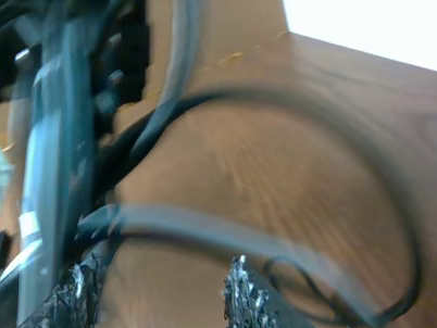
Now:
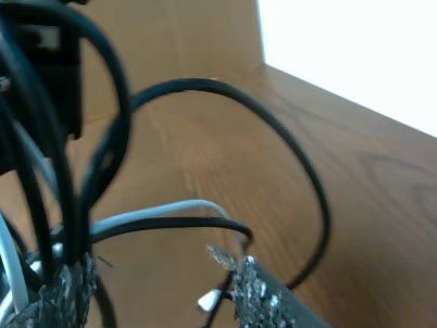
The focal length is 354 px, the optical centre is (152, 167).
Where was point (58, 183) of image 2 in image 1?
moved
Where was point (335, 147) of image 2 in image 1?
[378, 110]
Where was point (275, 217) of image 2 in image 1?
[319, 192]
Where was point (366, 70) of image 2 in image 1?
[407, 22]
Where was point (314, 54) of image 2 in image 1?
[345, 14]
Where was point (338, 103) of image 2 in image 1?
[377, 63]
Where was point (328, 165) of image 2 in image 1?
[373, 131]
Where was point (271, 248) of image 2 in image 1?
[318, 225]
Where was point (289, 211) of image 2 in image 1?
[334, 184]
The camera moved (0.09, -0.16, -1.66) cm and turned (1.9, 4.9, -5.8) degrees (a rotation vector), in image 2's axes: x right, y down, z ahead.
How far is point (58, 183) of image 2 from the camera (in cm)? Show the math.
In image 1: it moved, so can't triangulate
Estimated depth ≈ 9.7 cm
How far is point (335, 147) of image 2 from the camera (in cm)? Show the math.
In image 1: (378, 110)
Lens distortion: small
With the camera's turn undone = (378, 110) rotated by (-1.9, -4.9, 5.8) degrees = (341, 145)
Parallax in x = 341 − 335 = 6 px, too small to triangulate
Estimated depth ≈ 54.8 cm
